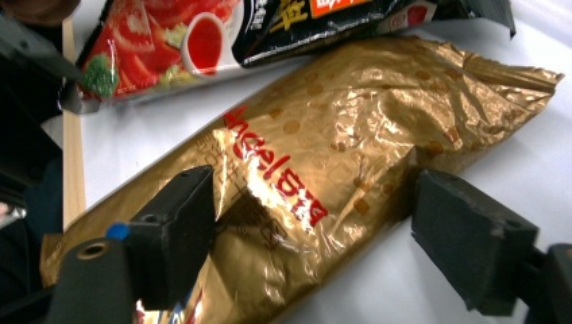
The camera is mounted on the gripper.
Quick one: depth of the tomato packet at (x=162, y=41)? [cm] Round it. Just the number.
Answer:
16
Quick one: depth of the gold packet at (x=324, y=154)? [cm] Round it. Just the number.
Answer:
10
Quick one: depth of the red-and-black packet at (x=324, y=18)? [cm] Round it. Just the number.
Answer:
12
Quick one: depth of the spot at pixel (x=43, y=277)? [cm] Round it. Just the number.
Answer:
10
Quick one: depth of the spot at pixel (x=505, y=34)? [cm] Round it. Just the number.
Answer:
13
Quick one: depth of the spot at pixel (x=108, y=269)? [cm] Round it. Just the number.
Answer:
5
